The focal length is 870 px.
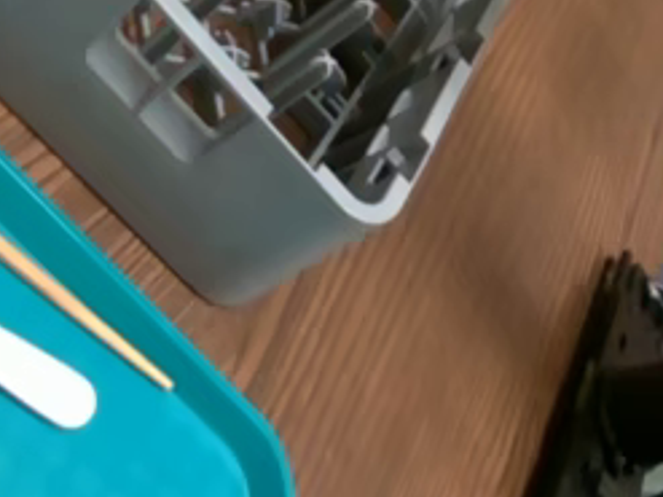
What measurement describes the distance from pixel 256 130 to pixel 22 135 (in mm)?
114

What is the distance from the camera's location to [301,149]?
19.14 inches

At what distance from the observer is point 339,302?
47.8 cm

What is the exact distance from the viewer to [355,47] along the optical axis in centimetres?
53.2

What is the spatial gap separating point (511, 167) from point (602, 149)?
0.146 meters

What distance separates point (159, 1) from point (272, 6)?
15.6 cm

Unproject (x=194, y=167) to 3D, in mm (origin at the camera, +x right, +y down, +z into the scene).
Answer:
(-57, -33, 360)

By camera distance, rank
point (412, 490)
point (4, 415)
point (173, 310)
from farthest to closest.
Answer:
point (412, 490), point (173, 310), point (4, 415)

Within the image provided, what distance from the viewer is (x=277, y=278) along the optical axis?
0.397 meters

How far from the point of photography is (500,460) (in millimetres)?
528

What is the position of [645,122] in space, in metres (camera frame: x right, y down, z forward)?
(0.286, -0.115, 0.814)

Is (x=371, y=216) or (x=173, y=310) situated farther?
(x=173, y=310)

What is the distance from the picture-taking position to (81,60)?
0.345 m

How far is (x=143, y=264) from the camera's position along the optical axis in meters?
0.399

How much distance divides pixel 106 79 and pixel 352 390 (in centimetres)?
21.0

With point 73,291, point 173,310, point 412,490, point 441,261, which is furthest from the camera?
point 441,261

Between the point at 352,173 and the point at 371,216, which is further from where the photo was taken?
the point at 352,173

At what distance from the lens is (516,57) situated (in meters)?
0.692

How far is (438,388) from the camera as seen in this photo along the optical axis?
51.0 centimetres

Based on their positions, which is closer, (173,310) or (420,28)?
(173,310)

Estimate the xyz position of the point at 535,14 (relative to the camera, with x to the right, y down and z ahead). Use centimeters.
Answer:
(16.8, -19.4, 73.6)

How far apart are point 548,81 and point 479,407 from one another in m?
0.307

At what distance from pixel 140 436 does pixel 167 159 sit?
117 mm
